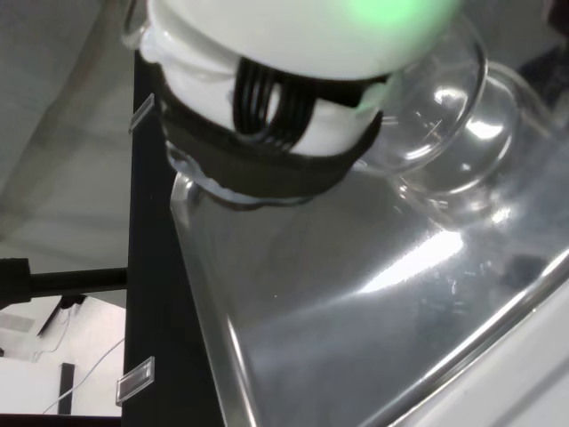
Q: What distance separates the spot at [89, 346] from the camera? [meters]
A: About 2.255 m.
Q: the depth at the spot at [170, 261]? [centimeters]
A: About 40.3 cm.
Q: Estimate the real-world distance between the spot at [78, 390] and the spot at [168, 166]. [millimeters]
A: About 2011 mm.
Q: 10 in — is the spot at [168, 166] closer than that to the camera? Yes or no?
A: No.
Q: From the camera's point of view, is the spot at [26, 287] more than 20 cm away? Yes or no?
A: Yes.
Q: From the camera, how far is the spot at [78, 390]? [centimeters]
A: About 218.4 cm.
